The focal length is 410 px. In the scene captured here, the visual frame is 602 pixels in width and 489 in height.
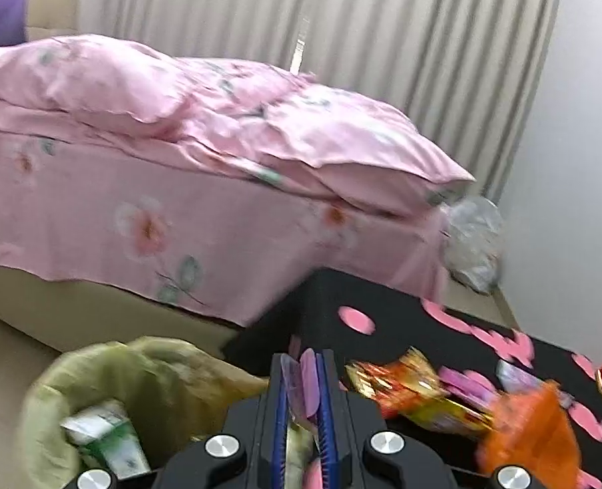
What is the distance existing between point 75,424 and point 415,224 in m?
0.530

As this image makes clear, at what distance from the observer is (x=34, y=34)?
1.602m

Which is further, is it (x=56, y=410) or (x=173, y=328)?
(x=173, y=328)

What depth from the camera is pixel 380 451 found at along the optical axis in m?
0.072

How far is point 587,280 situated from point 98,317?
1.474 meters

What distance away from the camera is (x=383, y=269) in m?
0.627

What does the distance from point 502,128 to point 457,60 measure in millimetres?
474

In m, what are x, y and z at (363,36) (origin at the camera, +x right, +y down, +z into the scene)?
(0.353, -1.189, 2.098)

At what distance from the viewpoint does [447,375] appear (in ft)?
1.308

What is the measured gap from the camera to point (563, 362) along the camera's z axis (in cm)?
55.2

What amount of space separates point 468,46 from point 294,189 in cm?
199.2

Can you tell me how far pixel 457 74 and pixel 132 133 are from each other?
203.8cm

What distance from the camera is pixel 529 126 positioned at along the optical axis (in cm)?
199.2

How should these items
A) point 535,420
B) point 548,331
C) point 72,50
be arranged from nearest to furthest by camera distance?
point 535,420, point 72,50, point 548,331

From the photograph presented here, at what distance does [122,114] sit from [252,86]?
447 millimetres

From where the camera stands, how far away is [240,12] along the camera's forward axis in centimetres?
215.2

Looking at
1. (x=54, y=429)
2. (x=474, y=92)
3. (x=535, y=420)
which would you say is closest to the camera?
(x=54, y=429)

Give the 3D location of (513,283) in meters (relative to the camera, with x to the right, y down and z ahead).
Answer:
(1.008, 0.174, 1.747)

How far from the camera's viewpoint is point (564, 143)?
155.2 cm

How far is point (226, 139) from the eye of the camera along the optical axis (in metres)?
0.642

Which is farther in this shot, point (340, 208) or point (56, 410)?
point (340, 208)

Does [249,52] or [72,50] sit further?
[249,52]

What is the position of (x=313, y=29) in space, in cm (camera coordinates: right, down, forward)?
(7.7, -124.1, 212.8)
